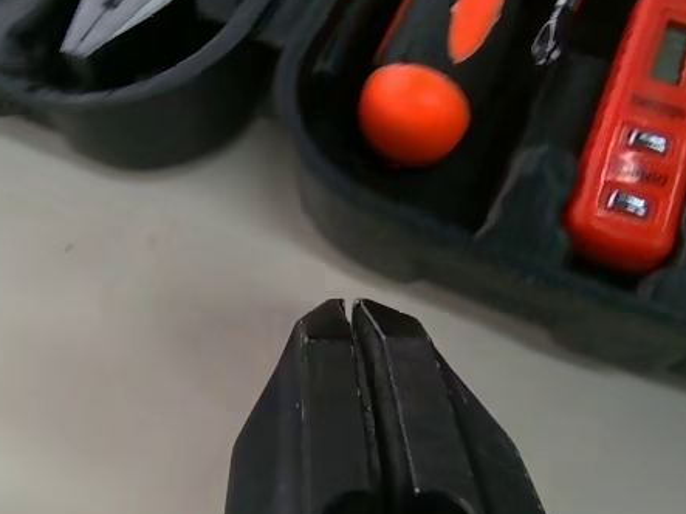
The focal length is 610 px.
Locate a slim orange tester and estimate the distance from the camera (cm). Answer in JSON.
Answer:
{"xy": [651, 104], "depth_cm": 11.5}

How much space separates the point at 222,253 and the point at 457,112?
53 mm

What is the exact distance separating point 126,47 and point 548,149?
85 mm

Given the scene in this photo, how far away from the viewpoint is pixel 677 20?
125 mm

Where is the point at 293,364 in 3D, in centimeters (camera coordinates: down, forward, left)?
(1.4, 7.6, 0.6)

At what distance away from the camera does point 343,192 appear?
3.84 inches

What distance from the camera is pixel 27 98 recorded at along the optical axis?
0.364 feet

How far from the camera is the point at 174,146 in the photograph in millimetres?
125

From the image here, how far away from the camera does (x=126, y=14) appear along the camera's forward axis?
12.5 cm

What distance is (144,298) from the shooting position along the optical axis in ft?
0.393

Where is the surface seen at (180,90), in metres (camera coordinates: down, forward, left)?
(-0.031, 0.113, 0.030)

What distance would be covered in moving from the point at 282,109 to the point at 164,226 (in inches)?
1.53

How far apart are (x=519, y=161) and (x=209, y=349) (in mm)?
66

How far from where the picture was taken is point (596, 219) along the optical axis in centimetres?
10.4

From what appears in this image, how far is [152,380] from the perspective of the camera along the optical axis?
112 millimetres
